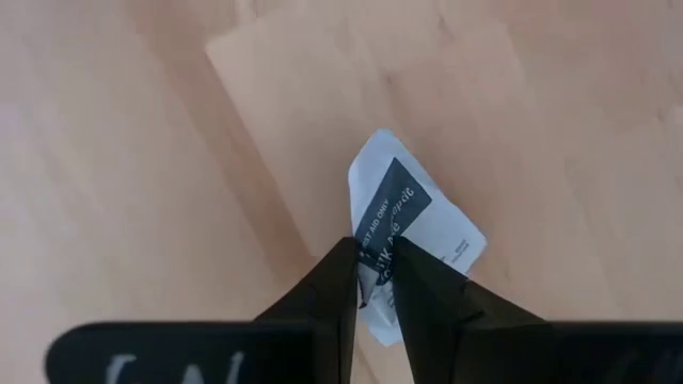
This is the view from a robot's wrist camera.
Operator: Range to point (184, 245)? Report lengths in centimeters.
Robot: 11.5cm
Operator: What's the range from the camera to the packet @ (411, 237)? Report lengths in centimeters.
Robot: 10.6cm
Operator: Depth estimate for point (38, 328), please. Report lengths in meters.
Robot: 0.116m
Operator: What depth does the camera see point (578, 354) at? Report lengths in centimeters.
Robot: 3.3cm
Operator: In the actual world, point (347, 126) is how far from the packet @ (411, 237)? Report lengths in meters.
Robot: 0.041m
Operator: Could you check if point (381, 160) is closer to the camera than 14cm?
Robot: yes
